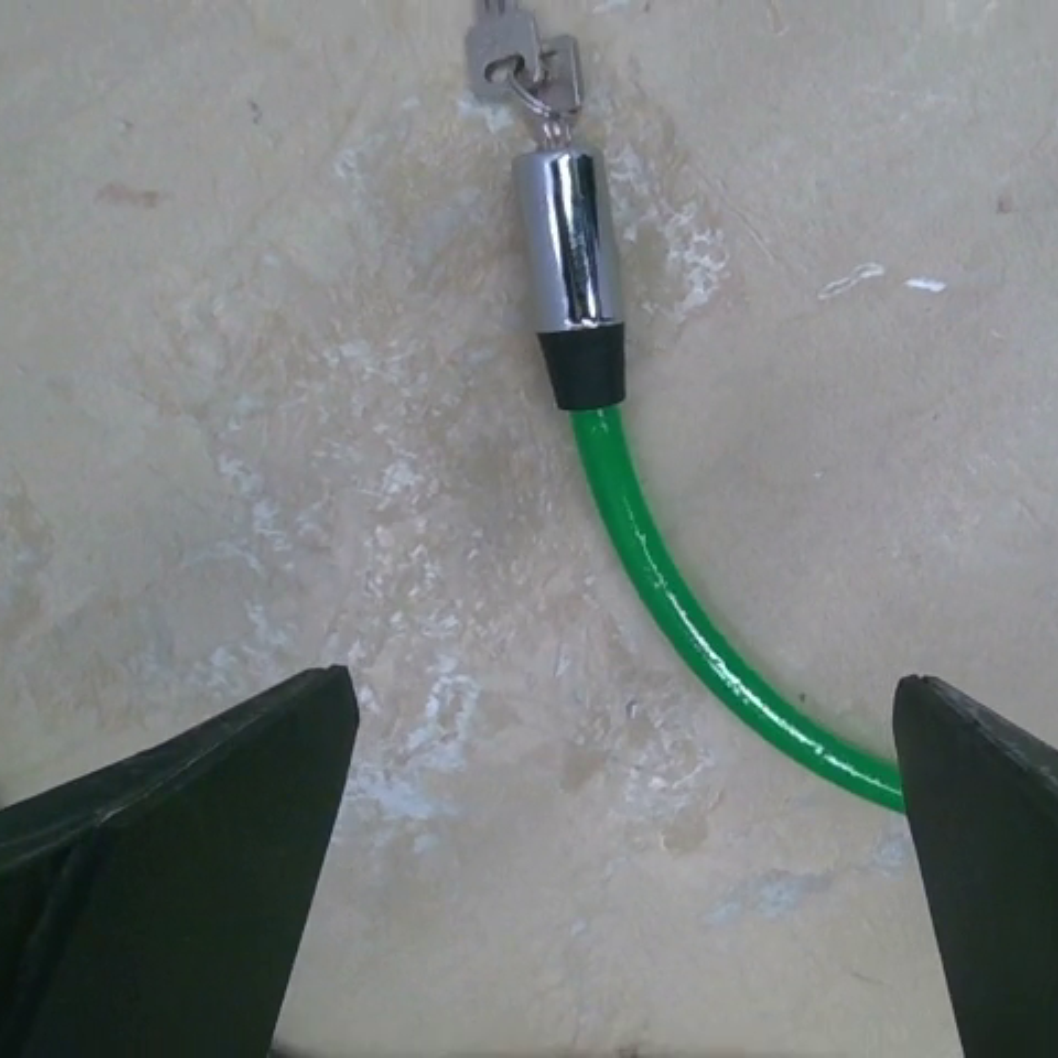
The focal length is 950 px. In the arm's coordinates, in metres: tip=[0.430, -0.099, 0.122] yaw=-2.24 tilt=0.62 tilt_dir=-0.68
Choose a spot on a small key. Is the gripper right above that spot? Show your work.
Small key: at (510, 45)
Spot straight below the gripper: (634, 546)
Gap right in the image ≈ -0.029 m
Gap up in the image ≈ 0.119 m
Image right, in the arm's axes = (cos(yaw), sin(yaw)) = (cos(-2.24), sin(-2.24)) = (-0.620, -0.784)
Image up, in the arm's axes = (-sin(yaw), cos(yaw)) = (0.784, -0.620)
Move = gap right · image right + gap up · image up = -0.029 · (-0.620, -0.784) + 0.119 · (0.784, -0.620) = (0.111, -0.051) m
Target = tip + move = (0.430, -0.099) + (0.111, -0.051) = (0.541, -0.150) m
Distance to move = √(0.111² + (-0.051)²) = 0.122 m
Lined up (within 0.02 m)? 0.122 ≥ 0.02, so no
